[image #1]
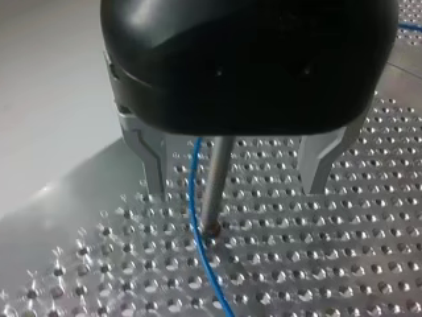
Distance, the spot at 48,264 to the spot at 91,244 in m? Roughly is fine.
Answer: 0.03 m.
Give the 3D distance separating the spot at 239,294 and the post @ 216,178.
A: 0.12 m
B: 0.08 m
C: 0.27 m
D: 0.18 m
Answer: B: 0.08 m
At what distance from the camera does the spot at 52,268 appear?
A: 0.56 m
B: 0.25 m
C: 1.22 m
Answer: B: 0.25 m
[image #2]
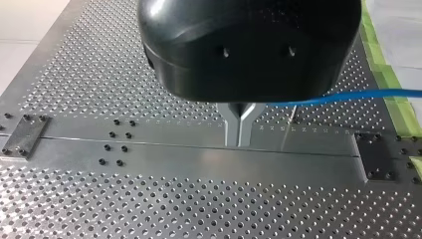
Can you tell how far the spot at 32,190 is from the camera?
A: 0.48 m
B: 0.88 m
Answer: A: 0.48 m
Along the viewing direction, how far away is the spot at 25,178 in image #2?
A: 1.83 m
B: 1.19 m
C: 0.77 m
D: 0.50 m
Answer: D: 0.50 m
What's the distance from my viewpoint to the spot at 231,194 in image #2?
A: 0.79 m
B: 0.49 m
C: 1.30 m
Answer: B: 0.49 m
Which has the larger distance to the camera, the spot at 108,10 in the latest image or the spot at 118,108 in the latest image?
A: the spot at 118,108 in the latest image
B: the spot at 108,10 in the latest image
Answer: B: the spot at 108,10 in the latest image
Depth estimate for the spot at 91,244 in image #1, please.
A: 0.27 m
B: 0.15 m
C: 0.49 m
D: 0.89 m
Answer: A: 0.27 m
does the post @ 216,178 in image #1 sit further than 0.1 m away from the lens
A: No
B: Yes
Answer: B: Yes
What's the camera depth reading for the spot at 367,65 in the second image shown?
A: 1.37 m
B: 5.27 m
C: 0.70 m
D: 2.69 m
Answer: C: 0.70 m
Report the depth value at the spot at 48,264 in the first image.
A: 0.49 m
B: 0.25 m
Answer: B: 0.25 m
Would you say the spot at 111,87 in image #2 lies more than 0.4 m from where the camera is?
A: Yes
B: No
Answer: A: Yes
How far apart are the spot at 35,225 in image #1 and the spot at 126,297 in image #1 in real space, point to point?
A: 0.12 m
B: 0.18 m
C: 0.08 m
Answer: C: 0.08 m
